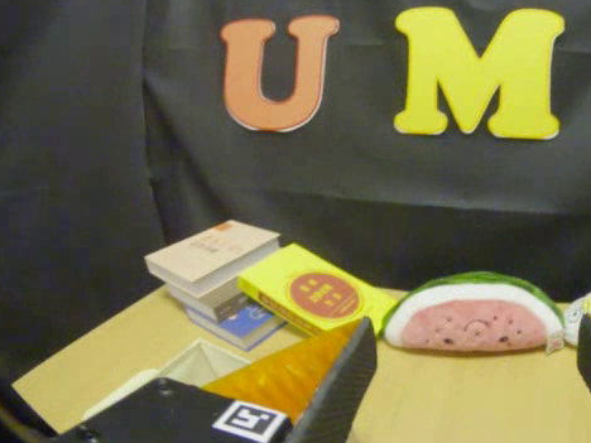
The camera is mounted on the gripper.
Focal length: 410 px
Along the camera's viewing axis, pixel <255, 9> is 0.939 m out.
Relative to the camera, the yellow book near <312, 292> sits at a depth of 0.723 m.
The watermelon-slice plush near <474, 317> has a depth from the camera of 0.573 m.
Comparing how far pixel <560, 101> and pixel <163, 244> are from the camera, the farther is pixel <163, 244>.
